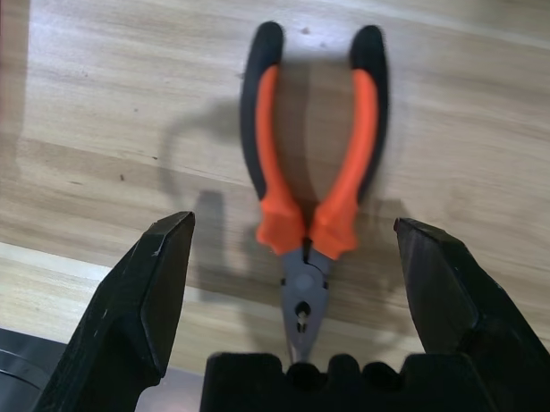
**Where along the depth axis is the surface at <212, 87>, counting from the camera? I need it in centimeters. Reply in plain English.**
It's roughly 15.0 centimetres from the lens.

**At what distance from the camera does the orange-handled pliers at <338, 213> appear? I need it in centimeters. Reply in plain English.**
14.3 centimetres or so.

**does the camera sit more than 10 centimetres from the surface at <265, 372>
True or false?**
False.

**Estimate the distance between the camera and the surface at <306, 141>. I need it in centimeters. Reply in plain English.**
15.3 centimetres, roughly.

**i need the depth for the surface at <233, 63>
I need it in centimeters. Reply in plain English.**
Roughly 14.7 centimetres from the viewpoint.

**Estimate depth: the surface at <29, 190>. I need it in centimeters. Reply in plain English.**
Depth: 16.6 centimetres.

